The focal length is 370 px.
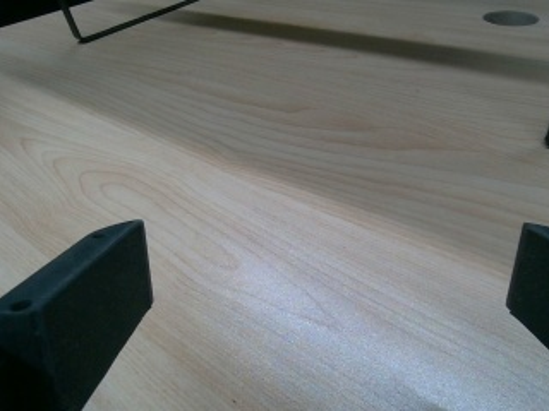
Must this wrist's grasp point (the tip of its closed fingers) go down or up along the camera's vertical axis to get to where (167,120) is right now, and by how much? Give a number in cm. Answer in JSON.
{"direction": "up", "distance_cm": 8.6}

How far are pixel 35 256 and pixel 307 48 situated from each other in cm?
37.1

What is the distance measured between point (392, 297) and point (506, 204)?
108 millimetres

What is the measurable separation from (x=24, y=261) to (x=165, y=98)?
0.714ft

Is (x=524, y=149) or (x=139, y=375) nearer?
(x=139, y=375)

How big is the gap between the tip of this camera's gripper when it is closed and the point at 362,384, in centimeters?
9.0

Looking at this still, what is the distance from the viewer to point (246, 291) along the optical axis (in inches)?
8.00

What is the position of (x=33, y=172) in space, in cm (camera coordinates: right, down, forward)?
(-19.4, -2.7, 31.1)

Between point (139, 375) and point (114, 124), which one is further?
point (114, 124)

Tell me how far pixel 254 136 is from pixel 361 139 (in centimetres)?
9.0

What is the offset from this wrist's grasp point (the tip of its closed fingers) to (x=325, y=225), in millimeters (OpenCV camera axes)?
(17, 6, 123)

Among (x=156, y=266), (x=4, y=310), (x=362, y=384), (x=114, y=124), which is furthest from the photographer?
(x=114, y=124)

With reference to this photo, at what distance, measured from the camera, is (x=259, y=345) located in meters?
0.179

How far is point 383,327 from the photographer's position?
17.9 centimetres

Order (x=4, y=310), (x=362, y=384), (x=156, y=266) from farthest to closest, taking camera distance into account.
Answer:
(x=156, y=266)
(x=362, y=384)
(x=4, y=310)

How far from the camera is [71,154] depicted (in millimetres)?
325

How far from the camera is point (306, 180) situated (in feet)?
0.883

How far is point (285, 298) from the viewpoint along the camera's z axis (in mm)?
197

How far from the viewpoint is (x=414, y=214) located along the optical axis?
9.16 inches

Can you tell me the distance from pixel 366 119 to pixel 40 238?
264mm

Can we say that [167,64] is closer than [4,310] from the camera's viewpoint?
No

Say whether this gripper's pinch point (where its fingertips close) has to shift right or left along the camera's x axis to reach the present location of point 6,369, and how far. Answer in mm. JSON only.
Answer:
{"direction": "left", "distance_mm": 56}

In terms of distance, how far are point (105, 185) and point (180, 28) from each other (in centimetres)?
38.1

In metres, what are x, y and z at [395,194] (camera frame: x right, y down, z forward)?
(0.082, -0.008, 0.249)

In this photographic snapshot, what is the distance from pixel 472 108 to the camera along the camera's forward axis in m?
0.319

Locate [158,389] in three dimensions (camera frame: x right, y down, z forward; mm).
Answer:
(-51, 82, 169)

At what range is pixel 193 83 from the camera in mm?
414
